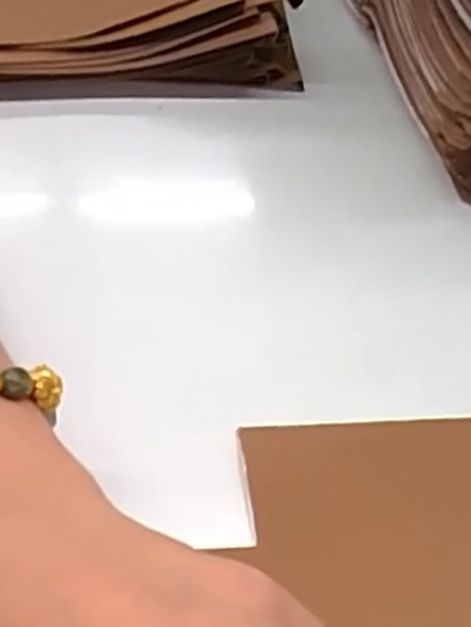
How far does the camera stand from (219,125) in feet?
1.348

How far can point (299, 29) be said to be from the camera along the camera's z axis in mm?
491

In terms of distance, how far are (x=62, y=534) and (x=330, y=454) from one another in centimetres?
12.7

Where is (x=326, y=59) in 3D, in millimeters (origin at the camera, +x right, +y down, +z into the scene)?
(55, -156, 471)

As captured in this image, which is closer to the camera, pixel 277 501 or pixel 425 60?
pixel 277 501

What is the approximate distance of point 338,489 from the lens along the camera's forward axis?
0.297 m

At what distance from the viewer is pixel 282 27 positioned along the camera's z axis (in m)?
0.423

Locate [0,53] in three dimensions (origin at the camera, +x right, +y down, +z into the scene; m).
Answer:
(-0.119, -0.132, 0.381)

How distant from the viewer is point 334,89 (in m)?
0.436

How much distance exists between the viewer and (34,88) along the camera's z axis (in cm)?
39.1

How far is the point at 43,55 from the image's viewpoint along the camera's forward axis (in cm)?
38.7

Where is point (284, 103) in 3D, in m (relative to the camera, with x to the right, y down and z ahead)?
(0.027, -0.116, 0.425)

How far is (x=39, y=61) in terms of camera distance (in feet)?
1.267

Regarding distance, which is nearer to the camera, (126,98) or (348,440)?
(348,440)

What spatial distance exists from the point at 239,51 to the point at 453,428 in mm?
225

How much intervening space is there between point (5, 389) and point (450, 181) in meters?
0.263

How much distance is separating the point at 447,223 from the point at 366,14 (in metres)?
0.154

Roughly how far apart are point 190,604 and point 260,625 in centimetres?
1.8

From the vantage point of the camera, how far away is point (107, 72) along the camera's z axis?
0.400 metres

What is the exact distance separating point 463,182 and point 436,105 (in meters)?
0.040
